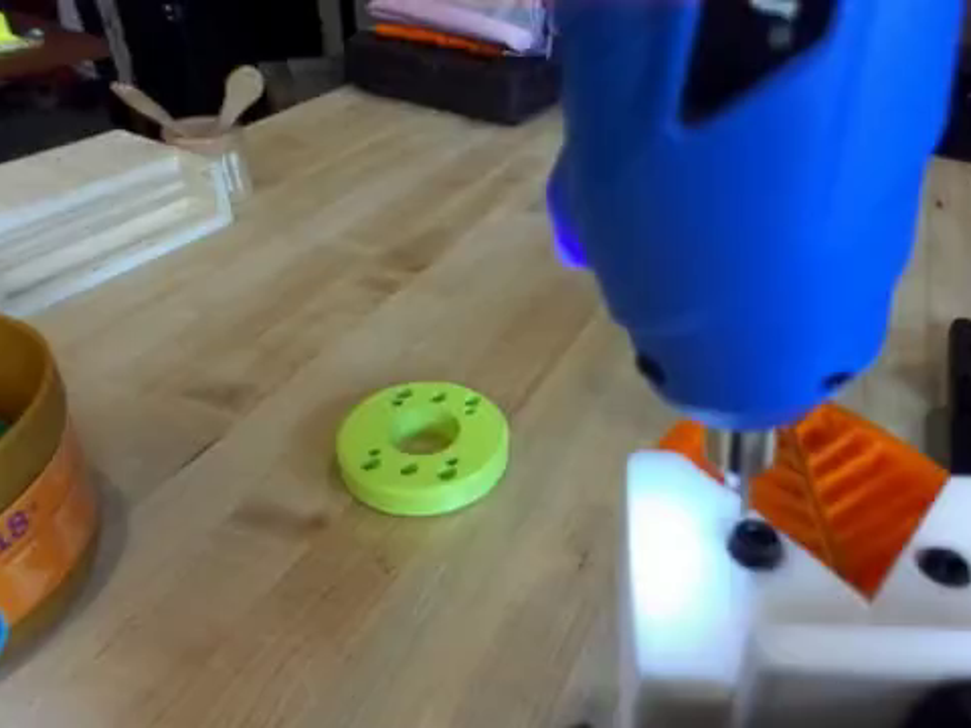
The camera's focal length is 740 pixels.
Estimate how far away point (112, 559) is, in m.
0.337
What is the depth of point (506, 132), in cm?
83.2
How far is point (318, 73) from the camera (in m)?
2.245
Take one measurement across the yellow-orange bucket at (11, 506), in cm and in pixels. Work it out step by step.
Actual span ≈ 12.8 cm
Opposite edges: (24, 324), (24, 644)
Span in the image = 644 - 324 = 320 px
